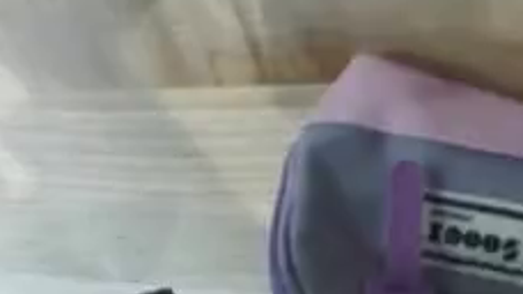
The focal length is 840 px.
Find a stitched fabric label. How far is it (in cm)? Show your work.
Pixel: (485, 235)
Endpoints: (478, 274), (492, 197)
Size in pixels = √((492 - 478)² + (274 - 197)²) = 78 px
Real size ≈ 1.9 cm
Distance = focal length · real size / size in pixels = 840 · 1.9 / 78 = 20.5 cm
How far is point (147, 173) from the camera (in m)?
0.314
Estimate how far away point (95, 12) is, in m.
0.275
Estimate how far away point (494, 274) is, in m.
0.208
